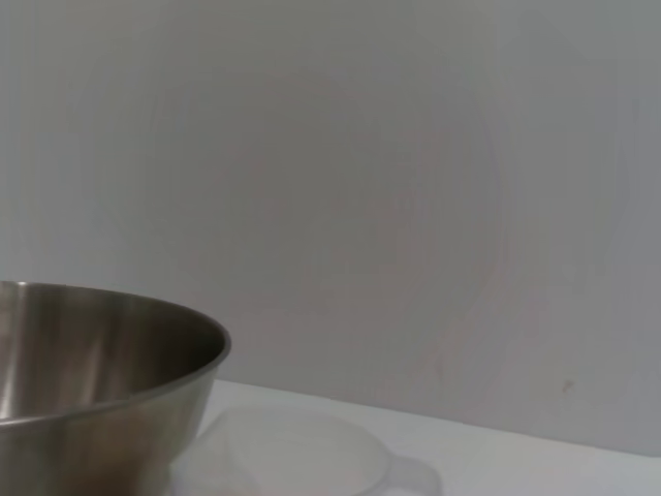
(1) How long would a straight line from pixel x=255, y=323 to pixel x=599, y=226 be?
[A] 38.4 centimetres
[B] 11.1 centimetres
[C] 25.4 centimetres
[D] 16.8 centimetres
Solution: C
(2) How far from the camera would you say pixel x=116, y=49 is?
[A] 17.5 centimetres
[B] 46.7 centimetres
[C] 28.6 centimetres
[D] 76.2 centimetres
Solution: B
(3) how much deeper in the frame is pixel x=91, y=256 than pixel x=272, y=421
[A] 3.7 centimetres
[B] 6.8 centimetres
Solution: B
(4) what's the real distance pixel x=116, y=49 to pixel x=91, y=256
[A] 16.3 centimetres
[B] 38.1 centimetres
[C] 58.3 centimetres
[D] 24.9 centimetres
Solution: A
